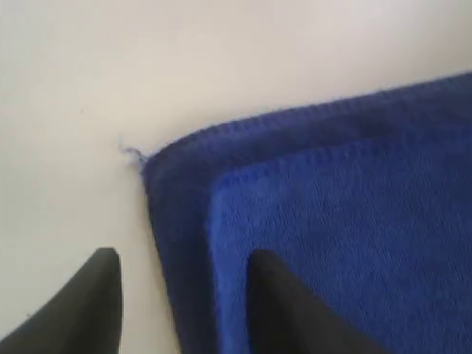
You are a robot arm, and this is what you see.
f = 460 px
the deep blue terry cloth towel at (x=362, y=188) left/right from fingers - right by 0.077 m
lens-to-deep blue terry cloth towel distance - 0.195 m
